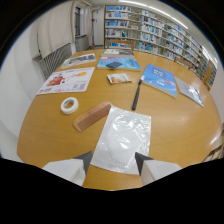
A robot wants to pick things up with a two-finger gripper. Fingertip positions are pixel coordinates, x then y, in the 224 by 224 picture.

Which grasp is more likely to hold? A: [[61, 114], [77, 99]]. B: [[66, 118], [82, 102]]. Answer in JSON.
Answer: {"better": "A", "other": "slips"}

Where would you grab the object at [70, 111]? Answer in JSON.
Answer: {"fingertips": [[59, 112], [79, 100]]}

